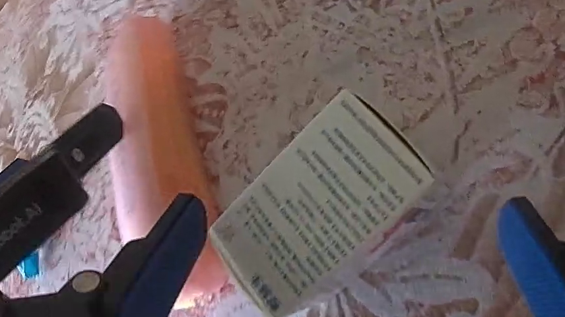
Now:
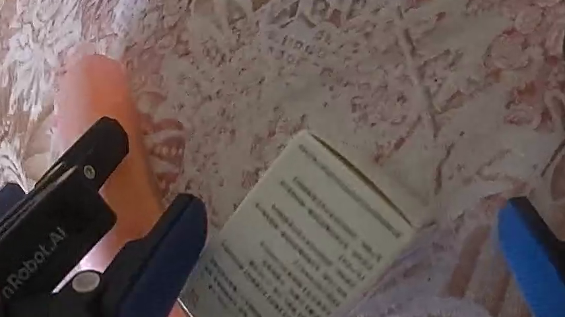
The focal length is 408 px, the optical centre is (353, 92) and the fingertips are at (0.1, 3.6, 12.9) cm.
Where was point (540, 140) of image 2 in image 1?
[546, 123]
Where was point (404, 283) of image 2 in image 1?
[417, 242]
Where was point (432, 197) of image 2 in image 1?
[448, 164]
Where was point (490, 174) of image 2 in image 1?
[500, 149]
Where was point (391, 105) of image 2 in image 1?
[419, 83]
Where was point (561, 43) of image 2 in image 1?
out of view
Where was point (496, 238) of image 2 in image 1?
[498, 223]
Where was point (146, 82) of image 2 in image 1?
[193, 49]
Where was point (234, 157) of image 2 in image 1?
[273, 120]
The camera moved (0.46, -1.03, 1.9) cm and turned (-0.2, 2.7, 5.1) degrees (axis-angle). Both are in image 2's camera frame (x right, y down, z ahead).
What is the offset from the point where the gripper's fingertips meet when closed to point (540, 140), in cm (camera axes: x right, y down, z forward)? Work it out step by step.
In image 1: (546, 123)
Lens distortion: noticeable, but triangulation still works here
Without the rotation = (546, 123) rotated by (0.2, -2.7, -5.1) degrees = (525, 105)
Parallax in y = 105 - 140 = -35 px
Pixels from centre = 105 - 92 = 13 px
Depth = (focal length * move down - pixels from centre * move ahead) / parallax = (408 * (-1.03) - 13 * 1.9) / (-35) = (-420.24 - 24.7) / (-35) = -444.94 / (-35) = 12.7 cm
Right of the camera: about 6.3 cm
Down from the camera: about 1.6 cm
From the fingertips = (right, down, depth) - fingertips = (6.3, 1.6, 12.7) - (0.1, 3.6, 12.9) = (6.2, -2.0, -0.2) cm
If I closed now, would that point be between the fingertips? no
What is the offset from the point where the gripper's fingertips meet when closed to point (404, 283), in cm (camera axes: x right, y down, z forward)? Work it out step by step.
In image 1: (417, 242)
Lens distortion: too large to triangulate
Depth by eye: about 12.0 cm
Right of the camera: about 1.6 cm
Down from the camera: about 6.2 cm
From the fingertips = (right, down, depth) - fingertips = (1.6, 6.2, 12.0) - (0.1, 3.6, 12.9) = (1.5, 2.6, -0.9) cm
If I closed now, would that point be between the fingertips? no
